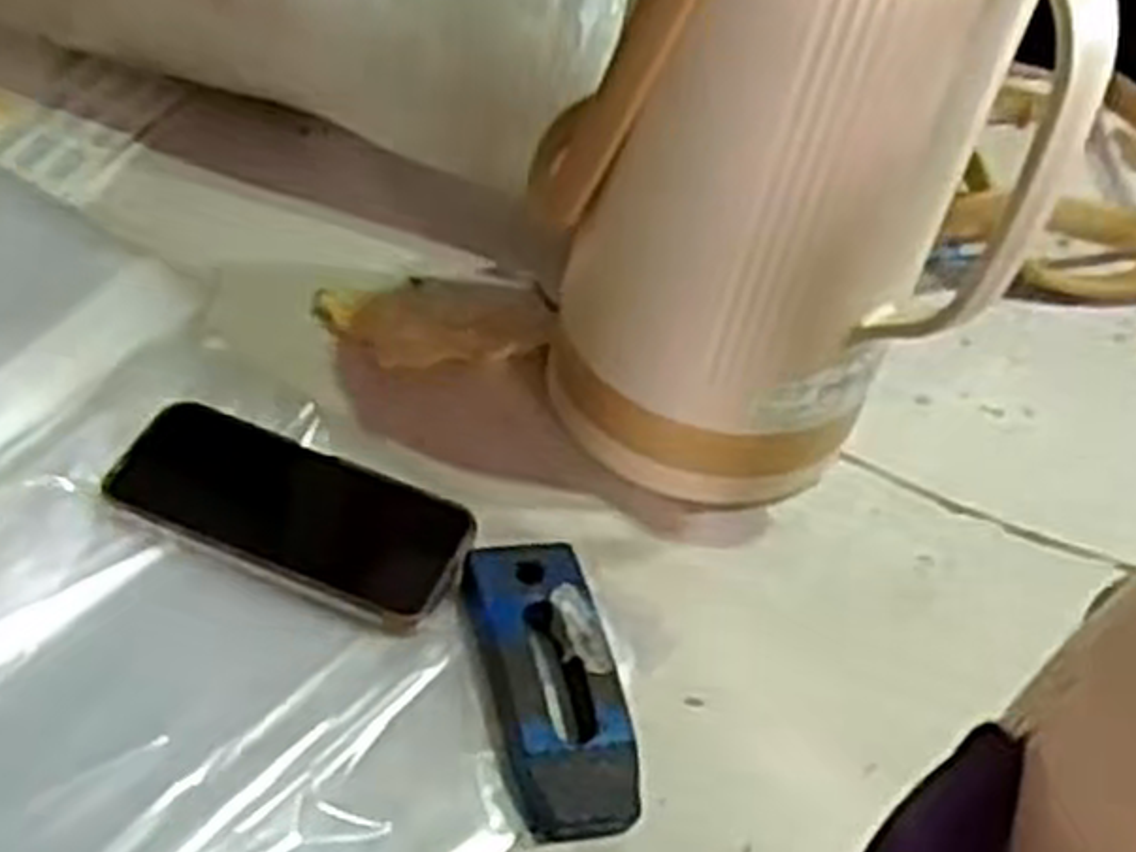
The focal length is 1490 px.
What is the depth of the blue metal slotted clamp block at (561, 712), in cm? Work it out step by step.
Opposite edges: (514, 545), (591, 840)
True size across the line of sight ≈ 13.0 cm
Size in the image = √((591 − 514)² + (840 − 545)²) = 305 px
Distance = focal length × true size ÷ size in the image = 1490 × 13.0 ÷ 305 = 63.5 cm
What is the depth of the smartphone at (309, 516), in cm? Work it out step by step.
Opposite edges: (127, 446), (456, 585)
True size across the line of sight ≈ 16.5 cm
Size in the image = √((456 − 127)² + (585 − 446)²) = 357 px
Distance = focal length × true size ÷ size in the image = 1490 × 16.5 ÷ 357 = 68.9 cm
